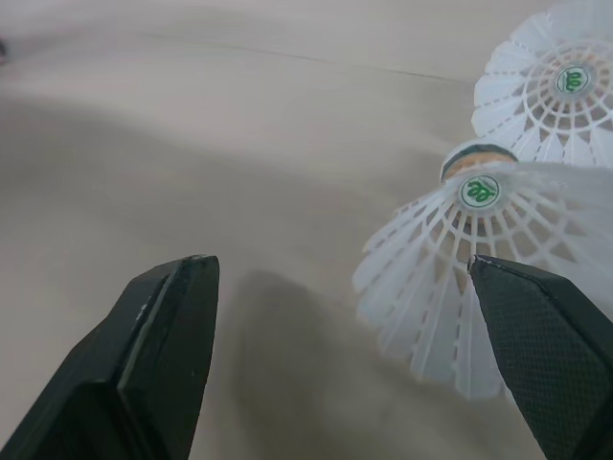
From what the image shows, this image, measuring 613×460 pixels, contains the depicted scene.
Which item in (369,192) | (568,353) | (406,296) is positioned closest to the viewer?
(568,353)

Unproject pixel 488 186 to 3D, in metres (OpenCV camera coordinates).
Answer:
(0.058, -0.014, 0.120)

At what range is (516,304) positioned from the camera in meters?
0.08

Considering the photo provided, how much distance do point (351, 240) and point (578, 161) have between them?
0.305 ft

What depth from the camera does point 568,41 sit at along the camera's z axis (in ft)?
0.47

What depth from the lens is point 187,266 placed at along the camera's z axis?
0.08 m

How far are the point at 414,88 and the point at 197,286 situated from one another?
170 mm

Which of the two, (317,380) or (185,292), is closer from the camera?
(185,292)

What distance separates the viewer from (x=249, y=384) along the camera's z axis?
0.10 metres

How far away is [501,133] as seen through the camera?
15.3 cm

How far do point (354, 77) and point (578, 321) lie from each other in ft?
0.60

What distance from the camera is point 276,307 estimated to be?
0.11 meters

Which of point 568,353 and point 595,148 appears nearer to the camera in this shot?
point 568,353

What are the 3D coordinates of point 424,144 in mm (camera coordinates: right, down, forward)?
(53, -38, 168)

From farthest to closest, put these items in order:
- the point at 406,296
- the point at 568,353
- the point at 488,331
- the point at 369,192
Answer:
the point at 369,192 → the point at 406,296 → the point at 488,331 → the point at 568,353

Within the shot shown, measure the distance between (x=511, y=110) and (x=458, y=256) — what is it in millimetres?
77

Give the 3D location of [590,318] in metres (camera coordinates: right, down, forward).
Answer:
(0.049, 0.015, 0.064)

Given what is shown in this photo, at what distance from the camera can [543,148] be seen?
147 millimetres

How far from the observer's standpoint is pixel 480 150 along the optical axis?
133 mm

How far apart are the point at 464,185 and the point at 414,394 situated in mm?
69

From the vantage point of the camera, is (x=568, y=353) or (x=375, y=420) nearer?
(x=568, y=353)

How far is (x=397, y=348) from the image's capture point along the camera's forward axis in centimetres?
10.3

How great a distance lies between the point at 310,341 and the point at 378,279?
0.03m
